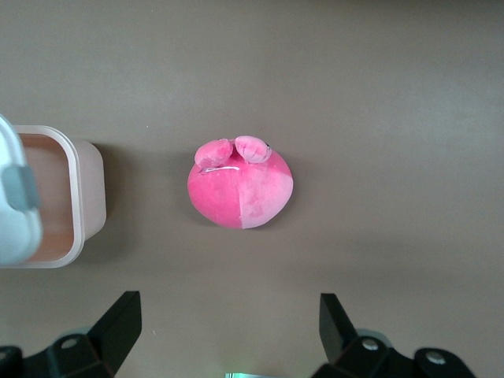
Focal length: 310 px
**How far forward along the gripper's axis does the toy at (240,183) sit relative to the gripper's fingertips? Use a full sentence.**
Measured along the approach axis, the fingertips are short of the toy at (240,183) by 0.325 m.

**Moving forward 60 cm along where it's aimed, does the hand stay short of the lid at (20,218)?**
no

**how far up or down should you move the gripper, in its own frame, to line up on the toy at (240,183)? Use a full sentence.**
The gripper's vertical error to the toy at (240,183), expressed in its own frame, is 0.034 m up.

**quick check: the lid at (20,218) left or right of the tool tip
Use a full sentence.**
For alignment with the lid at (20,218), the direction of travel is left.

